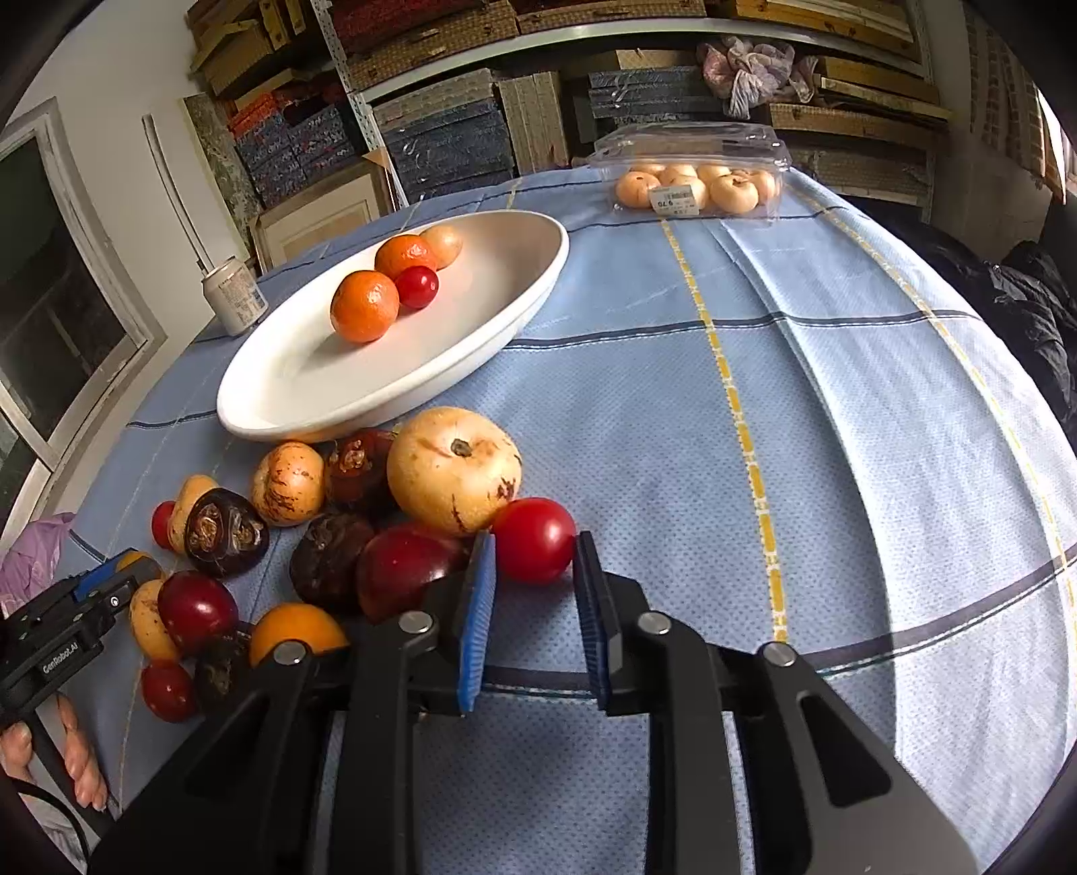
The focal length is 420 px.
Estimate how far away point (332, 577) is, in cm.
12.7
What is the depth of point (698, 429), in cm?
15.5
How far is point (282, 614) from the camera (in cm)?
10.7
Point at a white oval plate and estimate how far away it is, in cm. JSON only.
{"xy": [303, 404], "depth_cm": 22.8}
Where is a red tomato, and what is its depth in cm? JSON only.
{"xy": [534, 539], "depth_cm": 11.4}
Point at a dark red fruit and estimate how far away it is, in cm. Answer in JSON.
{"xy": [404, 569], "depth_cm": 11.0}
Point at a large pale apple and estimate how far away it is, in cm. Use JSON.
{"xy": [453, 468], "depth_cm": 13.0}
